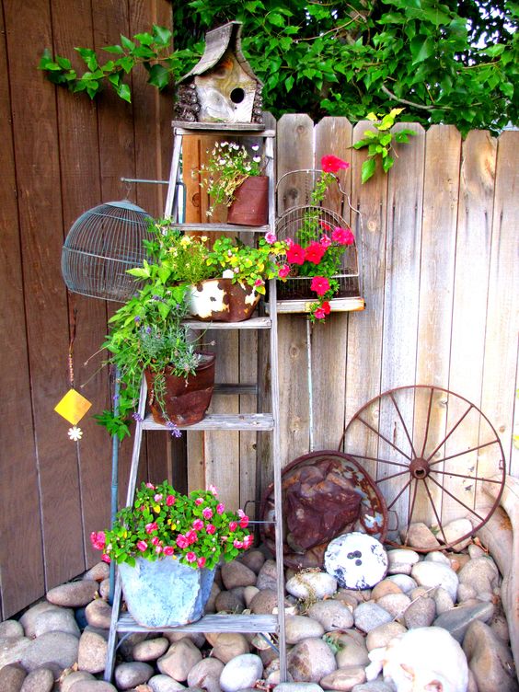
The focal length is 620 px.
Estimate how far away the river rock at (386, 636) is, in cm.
220.9
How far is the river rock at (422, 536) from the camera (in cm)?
278.6
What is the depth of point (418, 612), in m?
2.318
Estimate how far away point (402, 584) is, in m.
2.516
